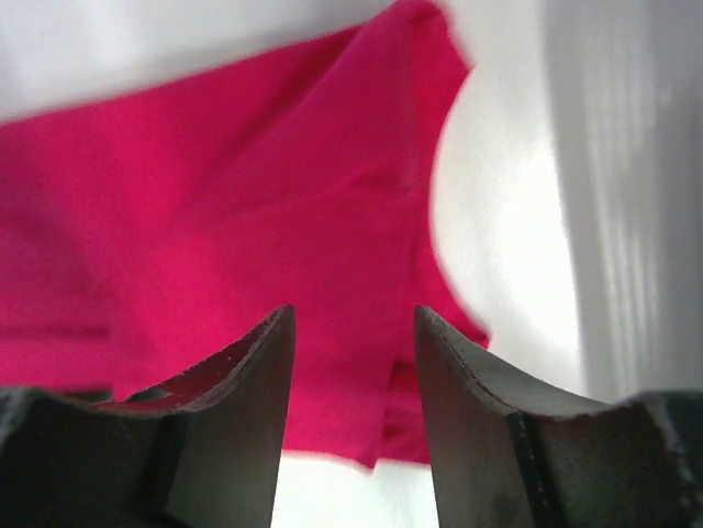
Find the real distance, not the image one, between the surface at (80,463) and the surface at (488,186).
Roughly 215 millimetres in a straight line.
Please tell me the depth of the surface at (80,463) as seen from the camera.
39 millimetres or so.
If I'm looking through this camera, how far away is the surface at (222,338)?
The surface at (222,338) sits about 279 millimetres away.
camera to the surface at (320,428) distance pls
Its depth is about 279 millimetres.
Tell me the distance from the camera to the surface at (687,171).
201 millimetres, roughly.
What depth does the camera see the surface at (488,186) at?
222 millimetres from the camera.
